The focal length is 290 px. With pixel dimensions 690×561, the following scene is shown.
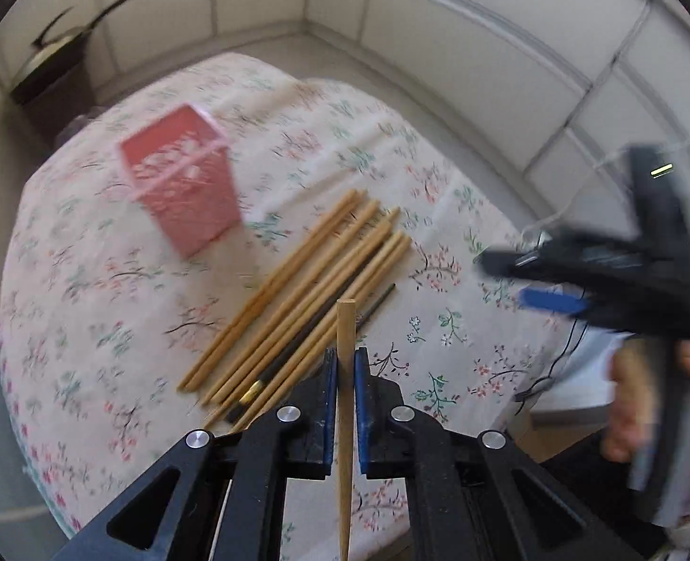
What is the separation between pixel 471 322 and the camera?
0.25 meters

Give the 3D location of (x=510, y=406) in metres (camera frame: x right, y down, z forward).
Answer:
(0.151, 0.115, 0.218)

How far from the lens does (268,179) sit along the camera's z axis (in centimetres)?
27.5

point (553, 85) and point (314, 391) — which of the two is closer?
point (314, 391)

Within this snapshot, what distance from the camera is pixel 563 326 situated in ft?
0.84

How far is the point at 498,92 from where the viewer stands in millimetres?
553

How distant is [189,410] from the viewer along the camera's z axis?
18.7 centimetres

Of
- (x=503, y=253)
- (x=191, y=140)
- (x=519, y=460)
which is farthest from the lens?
(x=191, y=140)

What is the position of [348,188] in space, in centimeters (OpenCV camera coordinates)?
(0.3, -9.1, 28.1)

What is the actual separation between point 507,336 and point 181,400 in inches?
11.46

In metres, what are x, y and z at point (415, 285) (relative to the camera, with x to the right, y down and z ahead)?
(0.062, 0.004, 0.252)

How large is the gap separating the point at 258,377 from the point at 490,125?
0.81 meters

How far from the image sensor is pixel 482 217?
0.962 ft

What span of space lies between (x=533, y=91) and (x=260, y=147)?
2.081 feet

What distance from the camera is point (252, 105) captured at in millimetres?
309

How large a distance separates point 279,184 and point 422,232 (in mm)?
147

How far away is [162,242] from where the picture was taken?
23.7cm

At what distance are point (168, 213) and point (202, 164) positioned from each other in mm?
43

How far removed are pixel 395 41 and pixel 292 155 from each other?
78.4 cm

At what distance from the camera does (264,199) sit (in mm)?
265

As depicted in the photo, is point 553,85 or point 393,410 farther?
point 553,85

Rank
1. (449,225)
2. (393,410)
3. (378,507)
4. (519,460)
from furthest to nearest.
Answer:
(449,225), (378,507), (393,410), (519,460)

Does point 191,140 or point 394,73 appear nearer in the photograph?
point 191,140
